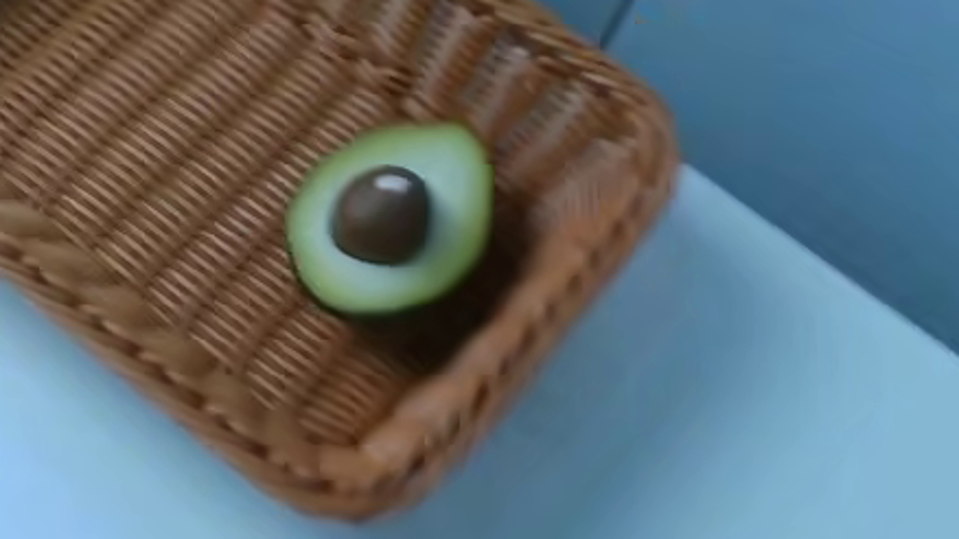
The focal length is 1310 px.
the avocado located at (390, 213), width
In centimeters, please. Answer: Close to 7.1 cm.
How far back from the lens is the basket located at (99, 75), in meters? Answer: Close to 0.508 m.
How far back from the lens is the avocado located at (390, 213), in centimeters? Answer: About 44.5 cm.
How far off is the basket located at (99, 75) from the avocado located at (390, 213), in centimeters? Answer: Around 14.1 cm.
